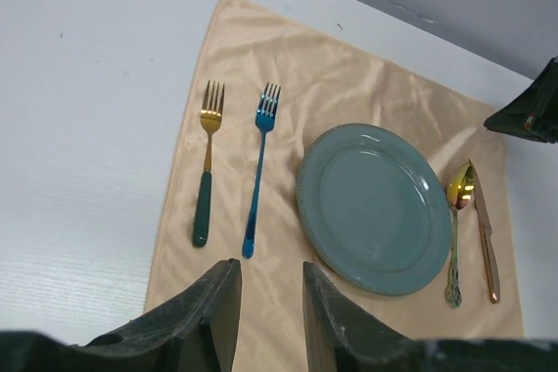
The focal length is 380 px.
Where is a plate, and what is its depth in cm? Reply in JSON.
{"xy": [373, 209], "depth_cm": 46.9}
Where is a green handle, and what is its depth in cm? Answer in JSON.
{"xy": [202, 216], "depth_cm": 38.1}
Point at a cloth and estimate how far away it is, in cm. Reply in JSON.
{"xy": [334, 84], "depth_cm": 52.0}
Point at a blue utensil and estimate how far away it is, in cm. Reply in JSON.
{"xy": [266, 109], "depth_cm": 45.6}
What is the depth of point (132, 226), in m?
0.361
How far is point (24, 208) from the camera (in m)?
0.332
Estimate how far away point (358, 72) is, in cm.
54.7
